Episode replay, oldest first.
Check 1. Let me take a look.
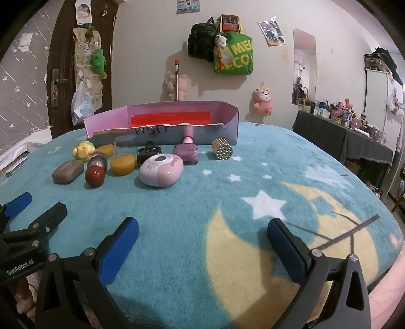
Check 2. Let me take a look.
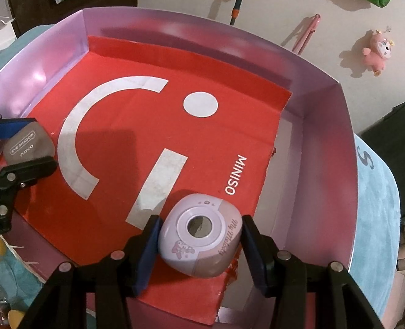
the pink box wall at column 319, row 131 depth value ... 14.7 centimeters
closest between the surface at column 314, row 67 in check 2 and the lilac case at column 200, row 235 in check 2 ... the lilac case at column 200, row 235 in check 2
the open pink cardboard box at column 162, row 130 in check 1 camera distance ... 25.4 centimeters
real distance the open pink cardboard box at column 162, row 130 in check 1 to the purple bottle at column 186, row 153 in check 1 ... 8.6 centimeters
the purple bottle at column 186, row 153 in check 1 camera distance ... 20.2 centimeters
